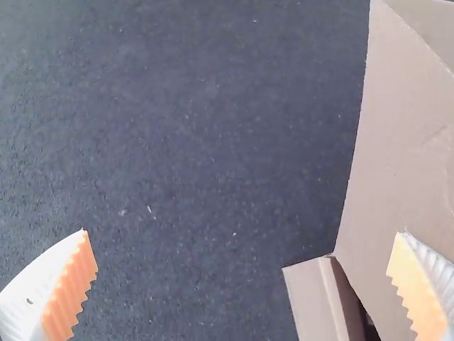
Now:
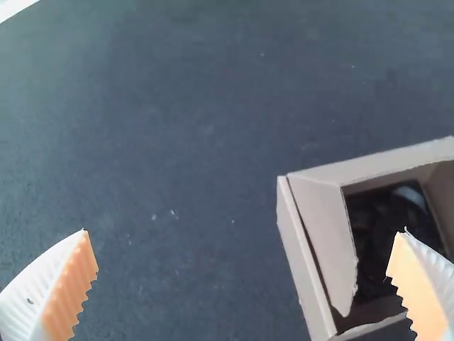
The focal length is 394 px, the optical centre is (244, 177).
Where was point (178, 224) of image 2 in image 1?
[157, 229]
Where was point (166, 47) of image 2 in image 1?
out of view
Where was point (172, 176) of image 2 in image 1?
[152, 152]
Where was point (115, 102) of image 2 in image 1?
[85, 27]
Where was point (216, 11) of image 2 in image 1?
out of view
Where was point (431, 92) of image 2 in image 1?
out of view
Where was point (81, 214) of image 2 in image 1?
[24, 193]
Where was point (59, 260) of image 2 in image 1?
on the gripper
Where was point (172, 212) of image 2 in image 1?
[149, 209]
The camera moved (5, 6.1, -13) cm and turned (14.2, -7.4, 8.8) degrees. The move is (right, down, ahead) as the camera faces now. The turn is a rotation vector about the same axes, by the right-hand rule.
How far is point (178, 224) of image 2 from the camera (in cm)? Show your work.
Match in image 1: (157, 229)
Lens distortion: small
With the camera's turn undone = (157, 229) rotated by (-14.2, 7.4, -8.8) degrees = (222, 341)
Parallax in y = 341 − 224 = 117 px
Pixels from centre = 341 − 177 = 164 px
Depth = (focal length × move down − pixels from centre × move ahead) ÷ parallax = (394 × 6.1 − 164 × (-13)) ÷ 117 = (2403.4 − (-2132)) ÷ 117 = 4535.4 ÷ 117 = 38.8 cm
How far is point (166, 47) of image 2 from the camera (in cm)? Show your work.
Match in image 1: out of view, so can't triangulate
Depth ≈ 52.6 cm
